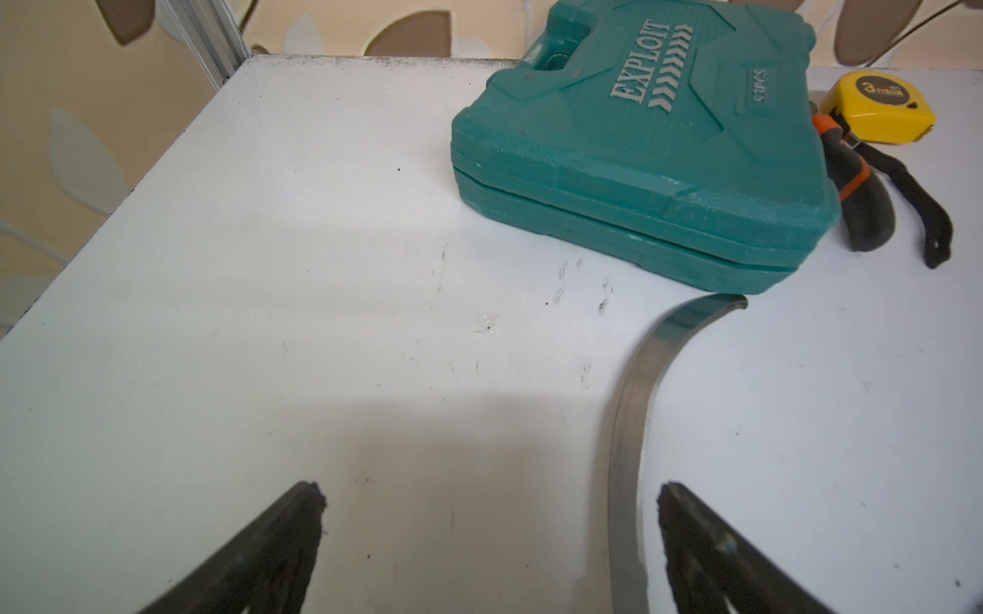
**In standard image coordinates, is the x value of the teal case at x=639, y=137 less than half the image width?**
no

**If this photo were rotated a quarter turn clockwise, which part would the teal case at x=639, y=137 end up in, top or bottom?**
bottom

